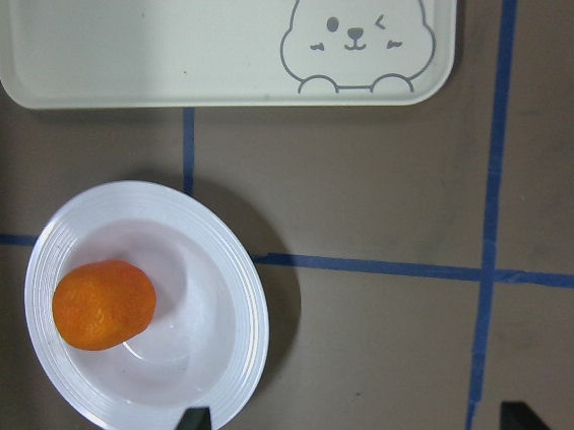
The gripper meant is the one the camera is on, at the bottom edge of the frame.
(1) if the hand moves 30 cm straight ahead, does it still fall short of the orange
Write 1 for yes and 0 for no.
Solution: 0
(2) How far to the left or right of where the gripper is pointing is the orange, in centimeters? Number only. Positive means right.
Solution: -16.9
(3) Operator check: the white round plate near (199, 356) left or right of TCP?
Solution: left
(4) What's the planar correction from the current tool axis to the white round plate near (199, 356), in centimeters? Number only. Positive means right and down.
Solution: [-11.5, 6.1]
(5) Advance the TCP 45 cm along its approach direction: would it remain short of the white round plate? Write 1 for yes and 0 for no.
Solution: 0
